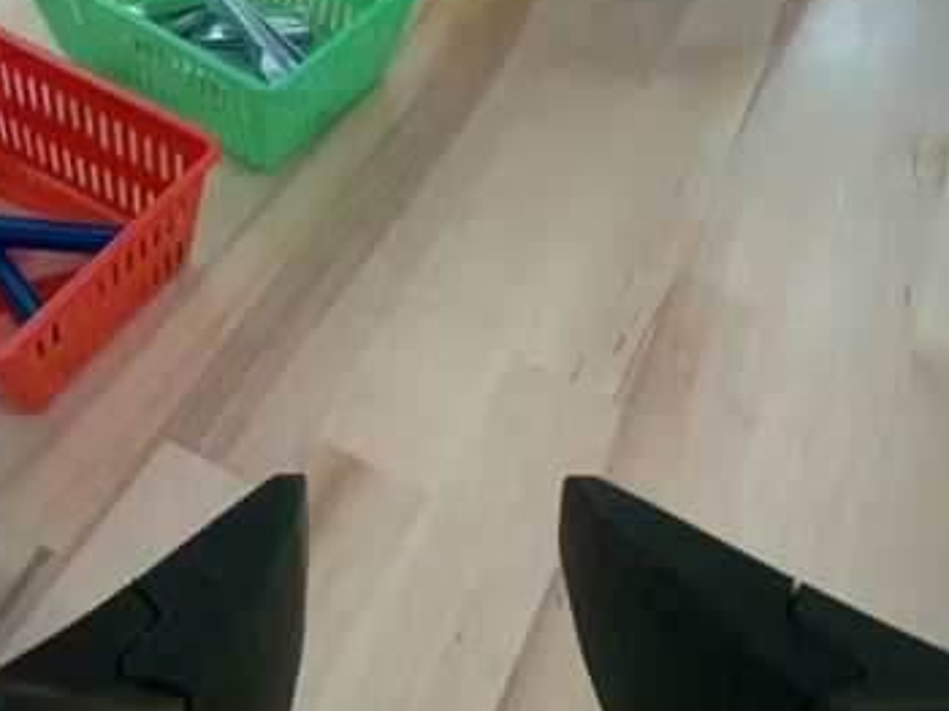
Prompt: Is the gripper located right or left of the red basket at (x=90, y=158) in the camera view?
Response: right

Prompt: fingertips short of the red basket at (x=90, y=158) after moving the gripper 0.11 metres forward?
Response: yes

